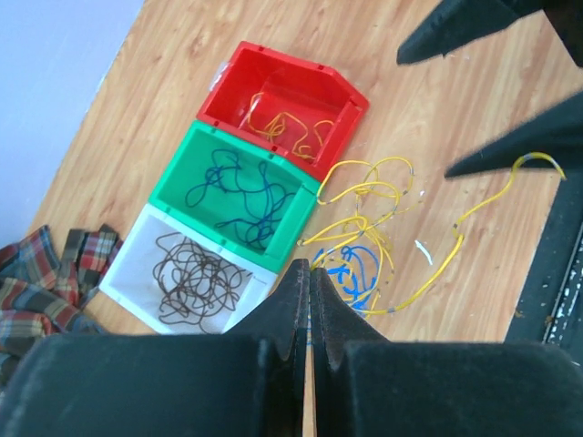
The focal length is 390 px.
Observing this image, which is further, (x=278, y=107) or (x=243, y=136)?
(x=278, y=107)

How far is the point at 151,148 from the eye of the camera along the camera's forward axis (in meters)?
0.619

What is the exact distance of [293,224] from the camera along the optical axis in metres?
0.472

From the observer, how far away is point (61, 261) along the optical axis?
60.8cm

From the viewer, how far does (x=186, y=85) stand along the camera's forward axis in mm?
627

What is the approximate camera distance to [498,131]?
45.6 centimetres

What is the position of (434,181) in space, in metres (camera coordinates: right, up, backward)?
(0.174, 0.045, -0.467)

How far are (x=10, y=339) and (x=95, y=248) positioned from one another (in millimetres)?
168

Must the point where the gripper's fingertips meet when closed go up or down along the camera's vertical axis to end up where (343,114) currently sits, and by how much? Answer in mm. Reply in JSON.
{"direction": "up", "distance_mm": 147}

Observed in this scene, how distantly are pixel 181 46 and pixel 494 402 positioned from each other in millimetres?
712

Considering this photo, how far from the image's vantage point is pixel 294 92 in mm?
552

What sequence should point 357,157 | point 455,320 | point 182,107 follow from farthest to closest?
point 182,107, point 357,157, point 455,320

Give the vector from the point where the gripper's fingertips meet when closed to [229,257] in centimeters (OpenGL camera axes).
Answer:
(-7.6, -2.3, -29.5)

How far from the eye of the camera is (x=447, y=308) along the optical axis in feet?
1.409

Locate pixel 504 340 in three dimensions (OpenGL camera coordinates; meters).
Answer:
(0.228, -0.130, -0.406)

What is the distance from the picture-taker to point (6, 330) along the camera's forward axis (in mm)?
577

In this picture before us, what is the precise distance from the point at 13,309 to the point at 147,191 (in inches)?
10.29

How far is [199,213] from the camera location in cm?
54.7

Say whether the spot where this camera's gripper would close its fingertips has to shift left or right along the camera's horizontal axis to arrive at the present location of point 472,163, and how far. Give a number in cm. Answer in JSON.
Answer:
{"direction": "right", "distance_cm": 6.9}

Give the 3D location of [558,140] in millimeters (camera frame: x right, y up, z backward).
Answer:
(103, 30, -146)

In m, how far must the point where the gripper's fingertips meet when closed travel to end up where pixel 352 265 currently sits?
0.335

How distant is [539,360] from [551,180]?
1.575 ft

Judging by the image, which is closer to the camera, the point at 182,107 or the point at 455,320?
the point at 455,320

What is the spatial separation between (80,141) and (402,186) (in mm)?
530

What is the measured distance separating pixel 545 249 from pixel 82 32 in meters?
0.722

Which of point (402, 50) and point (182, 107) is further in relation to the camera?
point (182, 107)

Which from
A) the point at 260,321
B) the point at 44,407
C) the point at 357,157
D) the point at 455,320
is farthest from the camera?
the point at 357,157
